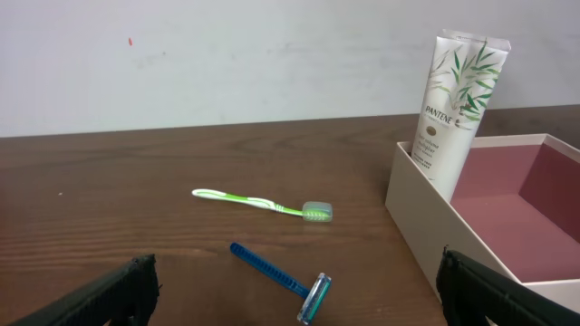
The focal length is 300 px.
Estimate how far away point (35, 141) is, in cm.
54.9
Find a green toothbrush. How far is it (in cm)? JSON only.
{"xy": [317, 211], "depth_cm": 35.5}
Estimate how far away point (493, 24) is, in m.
0.571
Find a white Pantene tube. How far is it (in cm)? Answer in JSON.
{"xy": [469, 54], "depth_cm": 25.4}
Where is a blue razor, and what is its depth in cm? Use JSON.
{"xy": [313, 295], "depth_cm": 25.8}
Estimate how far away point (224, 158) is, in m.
0.489
